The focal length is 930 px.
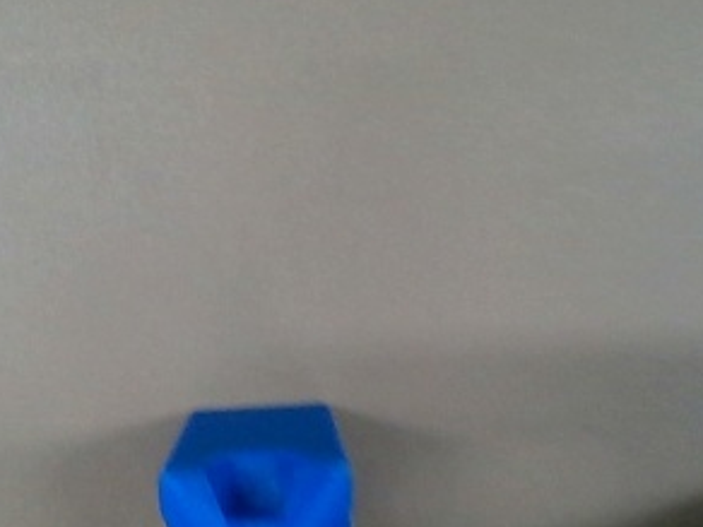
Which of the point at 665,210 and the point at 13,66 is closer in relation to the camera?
the point at 13,66

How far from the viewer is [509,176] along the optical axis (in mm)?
298

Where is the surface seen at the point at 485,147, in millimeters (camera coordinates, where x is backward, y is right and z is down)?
(-297, 41, -35)

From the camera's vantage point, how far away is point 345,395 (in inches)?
11.61

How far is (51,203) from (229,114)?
6.2cm

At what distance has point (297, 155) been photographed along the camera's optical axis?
0.292 metres

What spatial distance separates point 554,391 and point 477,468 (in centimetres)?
3.5

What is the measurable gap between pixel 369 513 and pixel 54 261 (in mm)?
129

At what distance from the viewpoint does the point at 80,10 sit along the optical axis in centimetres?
28.5

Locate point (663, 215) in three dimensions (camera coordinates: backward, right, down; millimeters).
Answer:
(-303, 97, -14)

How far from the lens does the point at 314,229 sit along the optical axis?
0.961 feet

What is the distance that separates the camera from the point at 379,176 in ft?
0.966

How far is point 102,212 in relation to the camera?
28.6cm

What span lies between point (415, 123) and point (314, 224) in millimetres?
44

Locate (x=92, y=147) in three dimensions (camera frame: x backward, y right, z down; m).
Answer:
(-0.286, -0.080, -0.036)

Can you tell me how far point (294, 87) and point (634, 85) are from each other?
0.105 metres

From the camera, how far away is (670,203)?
303 millimetres

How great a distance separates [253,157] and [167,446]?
0.313 ft

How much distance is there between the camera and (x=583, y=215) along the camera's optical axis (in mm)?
301
